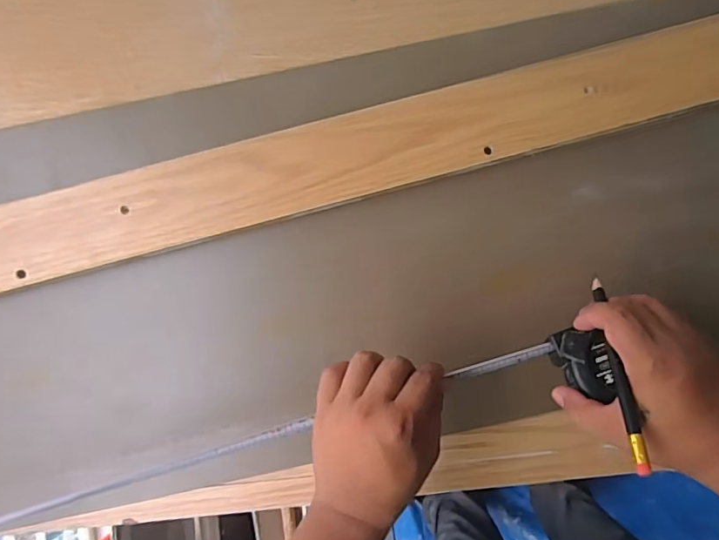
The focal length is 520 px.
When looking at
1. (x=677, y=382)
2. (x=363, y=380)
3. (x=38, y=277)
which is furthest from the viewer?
(x=38, y=277)

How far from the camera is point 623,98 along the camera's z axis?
42.9 centimetres

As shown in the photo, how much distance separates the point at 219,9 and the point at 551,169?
34.2cm

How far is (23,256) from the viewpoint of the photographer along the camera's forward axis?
0.51 metres

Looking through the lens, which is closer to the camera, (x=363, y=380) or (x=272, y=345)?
(x=363, y=380)

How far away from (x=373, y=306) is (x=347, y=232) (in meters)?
0.08

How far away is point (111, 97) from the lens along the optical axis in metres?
0.53

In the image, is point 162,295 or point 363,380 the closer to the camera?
point 363,380

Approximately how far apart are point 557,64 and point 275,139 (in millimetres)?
260

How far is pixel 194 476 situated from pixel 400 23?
457mm

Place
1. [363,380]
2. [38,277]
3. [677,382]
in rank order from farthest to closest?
[38,277] > [363,380] > [677,382]

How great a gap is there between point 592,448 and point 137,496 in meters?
0.40

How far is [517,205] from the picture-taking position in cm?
49.1

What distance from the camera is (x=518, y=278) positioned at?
19.63 inches

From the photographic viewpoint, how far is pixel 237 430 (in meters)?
0.53

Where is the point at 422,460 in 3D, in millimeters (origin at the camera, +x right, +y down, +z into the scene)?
(47, 137, 361)

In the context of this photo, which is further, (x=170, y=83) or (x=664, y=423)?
(x=170, y=83)

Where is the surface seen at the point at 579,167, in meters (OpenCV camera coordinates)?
(0.209, -0.096, 0.460)

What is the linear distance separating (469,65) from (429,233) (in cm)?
16.8

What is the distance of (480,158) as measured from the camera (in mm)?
457

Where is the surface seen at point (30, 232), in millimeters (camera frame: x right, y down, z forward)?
(-283, -31, 517)

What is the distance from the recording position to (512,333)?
50.0 centimetres

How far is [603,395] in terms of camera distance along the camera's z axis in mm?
365
